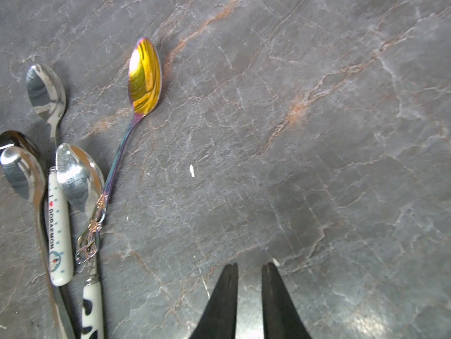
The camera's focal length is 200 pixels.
**Question:** The small steel spoon near (x=22, y=163): left or right of the hand? Answer in a sentence.
**Answer:** The small steel spoon near (x=22, y=163) lies to the gripper's left.

**Question:** How far in front of the tool tip does the small steel spoon near (x=22, y=163) sit along the tool axis, ignoring sideways offset in cm? Answer in a sentence.
**Answer:** To be level with the small steel spoon near (x=22, y=163), the gripper must still advance 8.2 centimetres.

